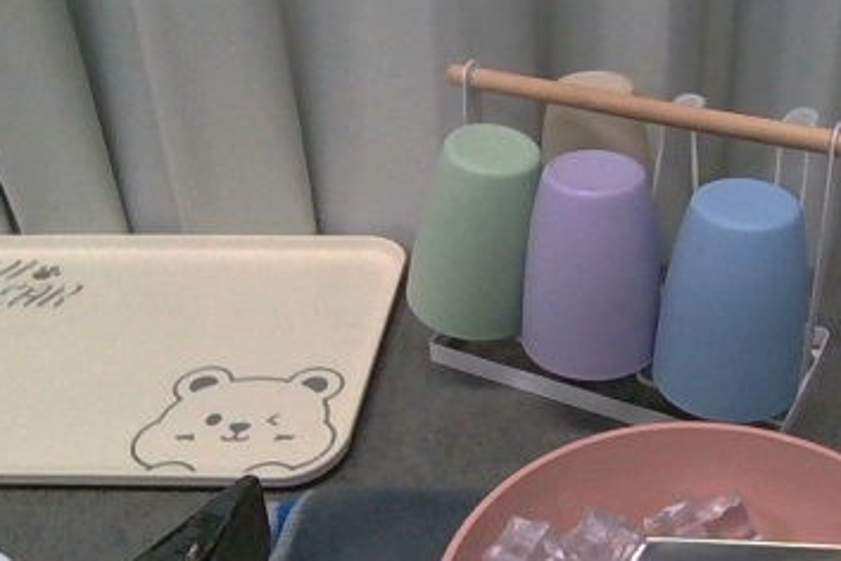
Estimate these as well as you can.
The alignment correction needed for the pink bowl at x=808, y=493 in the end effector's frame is 0.10 meters to the right and 0.20 meters down.
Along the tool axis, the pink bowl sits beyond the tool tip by 0.23 meters.
